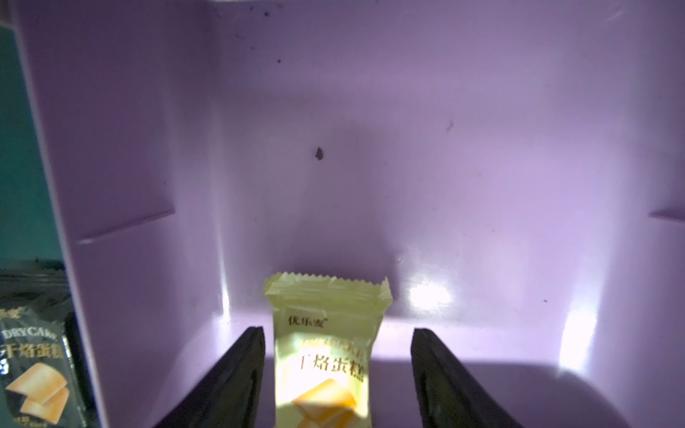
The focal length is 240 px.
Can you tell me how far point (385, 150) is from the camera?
4.14 inches

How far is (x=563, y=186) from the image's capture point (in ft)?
0.339

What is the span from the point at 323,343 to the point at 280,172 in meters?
0.072

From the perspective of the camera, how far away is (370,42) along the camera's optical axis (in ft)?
0.319

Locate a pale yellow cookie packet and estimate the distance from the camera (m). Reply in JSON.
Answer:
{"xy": [325, 334], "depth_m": 0.100}

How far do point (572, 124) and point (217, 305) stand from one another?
179mm

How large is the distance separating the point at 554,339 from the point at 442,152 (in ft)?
0.341

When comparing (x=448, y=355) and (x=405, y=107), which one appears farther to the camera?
(x=405, y=107)

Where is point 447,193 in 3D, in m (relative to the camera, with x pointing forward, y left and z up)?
(0.107, -0.049, 0.007)

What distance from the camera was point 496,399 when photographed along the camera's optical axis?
4.80 inches

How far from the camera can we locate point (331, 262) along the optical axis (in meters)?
0.117

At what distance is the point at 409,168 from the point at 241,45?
0.281 ft

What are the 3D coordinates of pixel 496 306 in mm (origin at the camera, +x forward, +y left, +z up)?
(116, -76, -44)

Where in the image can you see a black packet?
(33, 362)

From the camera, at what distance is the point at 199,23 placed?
3.82 inches

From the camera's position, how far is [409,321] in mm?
117

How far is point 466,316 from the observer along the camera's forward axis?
0.117 metres

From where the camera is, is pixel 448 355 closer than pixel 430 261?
Yes

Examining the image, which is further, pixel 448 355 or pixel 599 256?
pixel 599 256
